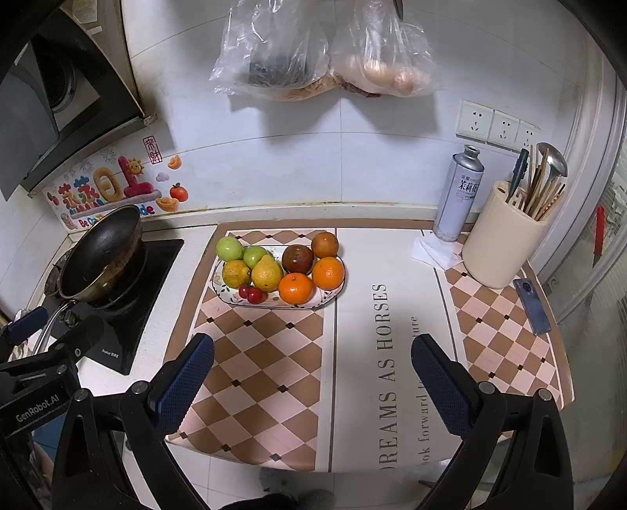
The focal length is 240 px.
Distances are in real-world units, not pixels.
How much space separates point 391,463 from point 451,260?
442 mm

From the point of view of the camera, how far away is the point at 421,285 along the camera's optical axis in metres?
0.474

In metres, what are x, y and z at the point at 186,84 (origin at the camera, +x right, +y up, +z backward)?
(-0.266, 0.388, -0.354)

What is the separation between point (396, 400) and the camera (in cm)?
33.4

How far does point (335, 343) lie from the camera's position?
412 mm

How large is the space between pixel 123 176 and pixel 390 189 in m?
0.764

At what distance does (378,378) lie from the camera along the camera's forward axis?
363mm

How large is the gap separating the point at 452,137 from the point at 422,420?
0.567m

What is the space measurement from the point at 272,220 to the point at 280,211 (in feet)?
0.128

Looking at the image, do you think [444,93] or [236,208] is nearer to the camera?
[444,93]

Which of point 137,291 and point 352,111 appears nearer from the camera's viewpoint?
point 352,111

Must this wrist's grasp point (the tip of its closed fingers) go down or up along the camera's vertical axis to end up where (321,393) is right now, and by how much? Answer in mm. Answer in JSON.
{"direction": "down", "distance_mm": 168}

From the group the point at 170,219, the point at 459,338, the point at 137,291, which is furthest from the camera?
the point at 170,219

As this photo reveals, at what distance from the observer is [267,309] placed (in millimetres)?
465

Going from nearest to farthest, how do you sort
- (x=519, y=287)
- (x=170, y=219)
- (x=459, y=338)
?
1. (x=459, y=338)
2. (x=519, y=287)
3. (x=170, y=219)

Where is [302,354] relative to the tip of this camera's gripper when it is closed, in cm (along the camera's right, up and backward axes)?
(-1.7, -11.5, -27.3)

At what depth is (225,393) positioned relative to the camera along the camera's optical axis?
0.359 metres

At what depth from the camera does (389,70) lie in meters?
0.260

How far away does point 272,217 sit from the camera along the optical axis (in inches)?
24.99

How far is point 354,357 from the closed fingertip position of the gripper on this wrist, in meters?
0.296

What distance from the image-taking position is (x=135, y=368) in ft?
1.254

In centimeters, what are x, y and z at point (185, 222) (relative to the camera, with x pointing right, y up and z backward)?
(-38.0, 13.5, -65.3)

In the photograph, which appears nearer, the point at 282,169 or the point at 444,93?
the point at 444,93

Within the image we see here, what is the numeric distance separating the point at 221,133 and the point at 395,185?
0.430 m

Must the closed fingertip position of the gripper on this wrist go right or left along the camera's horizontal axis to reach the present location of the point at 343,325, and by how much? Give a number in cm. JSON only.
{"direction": "right", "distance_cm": 5.7}

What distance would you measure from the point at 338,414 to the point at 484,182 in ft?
2.061

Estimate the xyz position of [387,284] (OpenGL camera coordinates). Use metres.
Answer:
(0.156, -0.035, -0.483)
